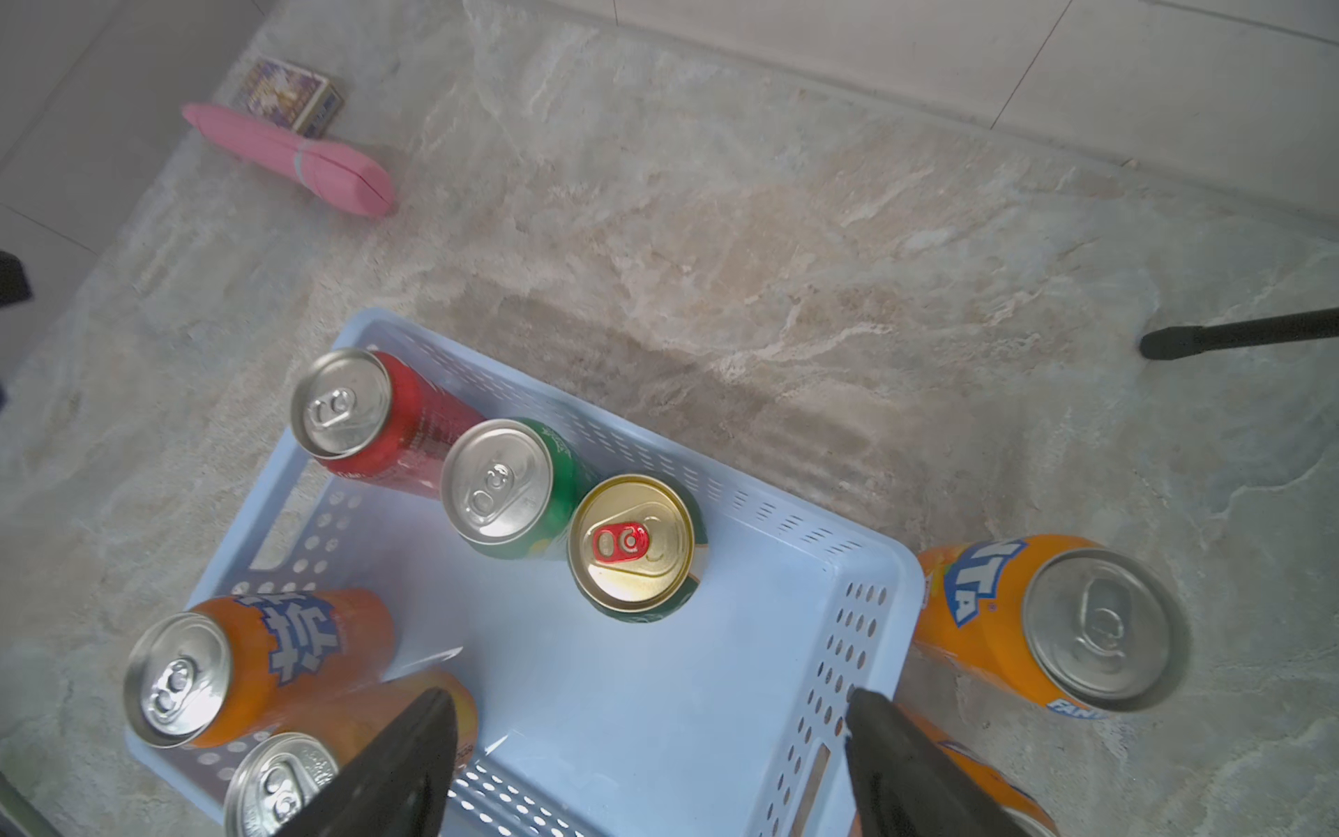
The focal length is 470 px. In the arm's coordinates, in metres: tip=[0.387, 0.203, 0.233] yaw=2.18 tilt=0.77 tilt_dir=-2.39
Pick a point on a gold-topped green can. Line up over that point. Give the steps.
Gold-topped green can: pixel (639, 533)
Spot straight below the gripper: (697, 635)
Gap right in the picture ≈ -0.019 m
Gap up in the picture ≈ 0.046 m
Picture right, in the arm's axes = (cos(yaw), sin(yaw)) = (cos(2.18), sin(2.18)) = (-0.572, 0.820)
Picture up, in the arm's axes = (-sin(yaw), cos(yaw)) = (-0.820, -0.572)
Move = gap right × picture right + gap up × picture up = -0.019 × (-0.572, 0.820) + 0.046 × (-0.820, -0.572) = (-0.027, -0.042) m
Target = tip + move = (0.387, 0.203) + (-0.027, -0.042) = (0.360, 0.161) m
Distance to move = √((-0.027)² + (-0.042)²) = 0.050 m
Lined up already (within 0.02 m)? 0.050 ≥ 0.02, so no
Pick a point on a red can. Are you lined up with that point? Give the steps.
Red can: pixel (379, 425)
Spot straight below the gripper: (697, 635)
Gap right in the picture ≈ -0.150 m
Gap up in the picture ≈ 0.096 m
Picture right, in the arm's axes = (cos(yaw), sin(yaw)) = (cos(2.18), sin(2.18)) = (-0.572, 0.820)
Picture up, in the arm's axes = (-sin(yaw), cos(yaw)) = (-0.820, -0.572)
Move = gap right × picture right + gap up × picture up = -0.150 × (-0.572, 0.820) + 0.096 × (-0.820, -0.572) = (0.007, -0.178) m
Target = tip + move = (0.387, 0.203) + (0.007, -0.178) = (0.394, 0.025) m
Distance to move = √(0.007² + (-0.178)²) = 0.178 m
Lined up (within 0.02 m)? 0.178 ≥ 0.02, so no
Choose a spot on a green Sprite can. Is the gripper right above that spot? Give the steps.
Green Sprite can: pixel (518, 480)
Spot straight below the gripper: (697, 635)
Gap right in the picture ≈ -0.076 m
Gap up in the picture ≈ 0.069 m
Picture right, in the arm's axes = (cos(yaw), sin(yaw)) = (cos(2.18), sin(2.18)) = (-0.572, 0.820)
Picture up, in the arm's axes = (-sin(yaw), cos(yaw)) = (-0.820, -0.572)
Move = gap right × picture right + gap up × picture up = -0.076 × (-0.572, 0.820) + 0.069 × (-0.820, -0.572) = (-0.013, -0.102) m
Target = tip + move = (0.387, 0.203) + (-0.013, -0.102) = (0.374, 0.101) m
Distance to move = √((-0.013)² + (-0.102)²) = 0.103 m
Lined up (within 0.02 m)? 0.103 ≥ 0.02, so no
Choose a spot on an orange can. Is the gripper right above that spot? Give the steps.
Orange can: pixel (239, 660)
Spot straight below the gripper: (697, 635)
Gap right in the picture ≈ -0.209 m
Gap up in the picture ≈ -0.006 m
Picture right, in the arm's axes = (cos(yaw), sin(yaw)) = (cos(2.18), sin(2.18)) = (-0.572, 0.820)
Picture up, in the arm's axes = (-sin(yaw), cos(yaw)) = (-0.820, -0.572)
Move = gap right × picture right + gap up × picture up = -0.209 × (-0.572, 0.820) + (-0.006) × (-0.820, -0.572) = (0.124, -0.168) m
Target = tip + move = (0.387, 0.203) + (0.124, -0.168) = (0.511, 0.035) m
Distance to move = √(0.124² + (-0.168)²) = 0.209 m
Lined up (within 0.02 m)? 0.209 ≥ 0.02, so no
